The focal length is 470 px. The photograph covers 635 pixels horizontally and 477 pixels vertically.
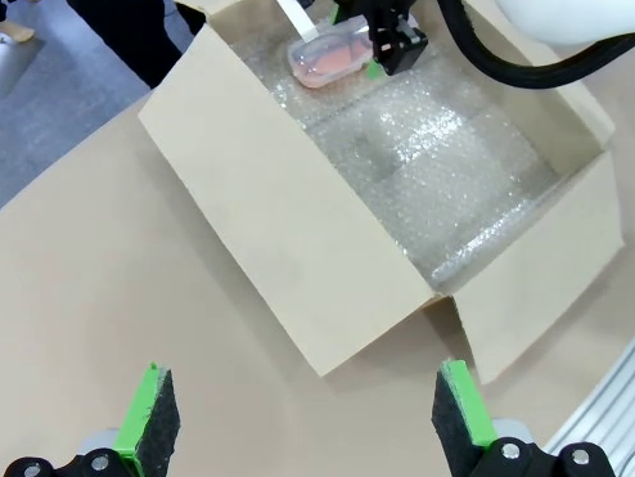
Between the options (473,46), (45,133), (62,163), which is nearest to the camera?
(473,46)

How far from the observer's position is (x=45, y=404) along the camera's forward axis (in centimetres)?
40.7

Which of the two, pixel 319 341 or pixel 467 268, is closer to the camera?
pixel 319 341

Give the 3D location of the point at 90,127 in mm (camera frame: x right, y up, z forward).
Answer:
(-780, 389, 1453)

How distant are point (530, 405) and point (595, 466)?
1.340ft

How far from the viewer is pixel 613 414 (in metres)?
0.566

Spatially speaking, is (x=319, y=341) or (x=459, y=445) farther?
(x=319, y=341)

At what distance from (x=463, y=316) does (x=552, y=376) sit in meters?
0.178

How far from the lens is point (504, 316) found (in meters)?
0.389

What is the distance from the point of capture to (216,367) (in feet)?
1.417

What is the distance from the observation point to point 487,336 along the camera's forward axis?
38.6 centimetres

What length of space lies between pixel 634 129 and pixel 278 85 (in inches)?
19.55

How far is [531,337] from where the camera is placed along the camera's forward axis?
16.44 inches

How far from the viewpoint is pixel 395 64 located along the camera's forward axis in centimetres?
43.4

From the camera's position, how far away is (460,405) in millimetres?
110

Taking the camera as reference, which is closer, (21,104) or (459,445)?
(459,445)

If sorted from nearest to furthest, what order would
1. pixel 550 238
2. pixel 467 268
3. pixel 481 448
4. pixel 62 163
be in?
pixel 481 448, pixel 550 238, pixel 467 268, pixel 62 163

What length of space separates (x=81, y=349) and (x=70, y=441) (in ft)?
0.327

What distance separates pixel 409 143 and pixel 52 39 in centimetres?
174.7

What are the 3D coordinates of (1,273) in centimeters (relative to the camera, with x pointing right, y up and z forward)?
(-35.6, -3.8, 44.3)

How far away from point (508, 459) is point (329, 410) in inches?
14.08

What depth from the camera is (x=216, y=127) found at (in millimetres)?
431

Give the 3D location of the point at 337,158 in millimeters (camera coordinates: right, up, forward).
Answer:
(22, 85, 493)
